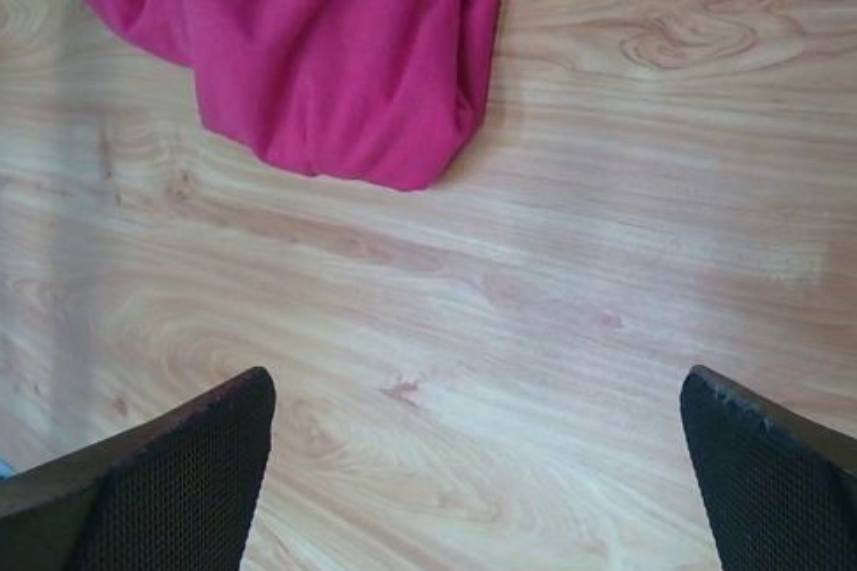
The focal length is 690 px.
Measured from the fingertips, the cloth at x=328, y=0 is 7.1 inches away.
